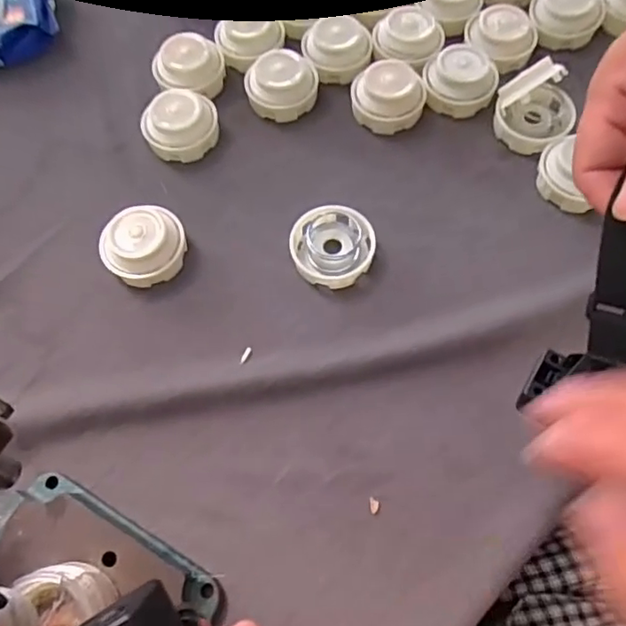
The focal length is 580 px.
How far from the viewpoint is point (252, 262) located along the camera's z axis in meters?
0.46

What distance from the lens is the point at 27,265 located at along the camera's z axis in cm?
46.0

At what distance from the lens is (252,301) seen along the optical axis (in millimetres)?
442

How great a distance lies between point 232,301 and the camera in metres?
0.44

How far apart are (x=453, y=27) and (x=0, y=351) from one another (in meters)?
0.47

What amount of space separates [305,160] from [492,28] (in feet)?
0.66

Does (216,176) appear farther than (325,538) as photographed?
Yes

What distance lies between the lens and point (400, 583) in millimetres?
360

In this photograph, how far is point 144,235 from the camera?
434 millimetres

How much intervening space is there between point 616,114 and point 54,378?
0.39m

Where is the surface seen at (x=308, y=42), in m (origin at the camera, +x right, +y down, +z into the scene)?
(-0.004, -0.241, 0.514)

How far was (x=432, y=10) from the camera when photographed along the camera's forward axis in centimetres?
53.3

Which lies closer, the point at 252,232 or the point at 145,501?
the point at 145,501

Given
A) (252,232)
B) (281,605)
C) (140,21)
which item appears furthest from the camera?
(140,21)

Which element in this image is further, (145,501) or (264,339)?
(264,339)

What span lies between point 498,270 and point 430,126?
15.5cm

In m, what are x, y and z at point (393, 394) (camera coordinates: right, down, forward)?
(0.055, 0.056, 0.400)

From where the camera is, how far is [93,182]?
48.3 centimetres

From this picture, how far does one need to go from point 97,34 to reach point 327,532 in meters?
0.48

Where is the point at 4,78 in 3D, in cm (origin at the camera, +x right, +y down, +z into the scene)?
(-29.2, -22.2, 54.9)

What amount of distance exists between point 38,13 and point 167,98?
176mm

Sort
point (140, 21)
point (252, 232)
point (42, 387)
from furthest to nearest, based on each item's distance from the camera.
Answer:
point (140, 21), point (252, 232), point (42, 387)

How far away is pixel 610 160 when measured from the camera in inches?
9.68
